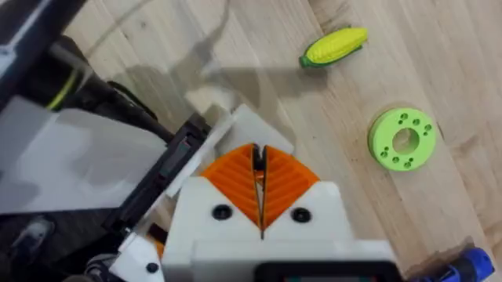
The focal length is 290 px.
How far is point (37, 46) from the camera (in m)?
0.092
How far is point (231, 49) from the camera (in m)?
0.377
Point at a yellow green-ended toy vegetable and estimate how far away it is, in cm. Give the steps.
Location: (340, 43)
Edges: (301, 63), (366, 30)
Size in the image = sqrt((366 - 301)**2 + (63 - 30)**2) = 73 px
Physical size ~ 9.2 cm
Depth = focal length * physical size / size in the image = 290 * 9.2 / 73 = 36.5 cm
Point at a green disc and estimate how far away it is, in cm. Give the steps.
Location: (401, 137)
Edges: (369, 139), (434, 139)
Size in the image = 434 - 369 = 65 px
Physical size ~ 8.9 cm
Depth = focal length * physical size / size in the image = 290 * 8.9 / 65 = 39.7 cm
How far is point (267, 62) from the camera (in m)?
0.382
